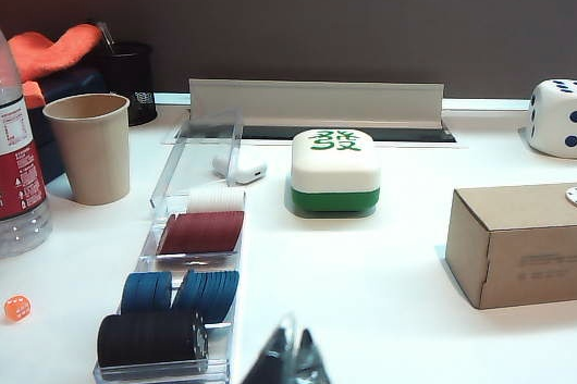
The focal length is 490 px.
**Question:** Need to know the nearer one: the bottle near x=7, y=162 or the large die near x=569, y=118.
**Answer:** the bottle

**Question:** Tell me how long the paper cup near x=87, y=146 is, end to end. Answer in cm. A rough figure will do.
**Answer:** 11 cm

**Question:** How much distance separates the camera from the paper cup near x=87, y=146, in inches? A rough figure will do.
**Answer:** 18 in

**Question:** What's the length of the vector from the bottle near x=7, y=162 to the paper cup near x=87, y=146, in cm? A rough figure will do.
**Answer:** 8 cm

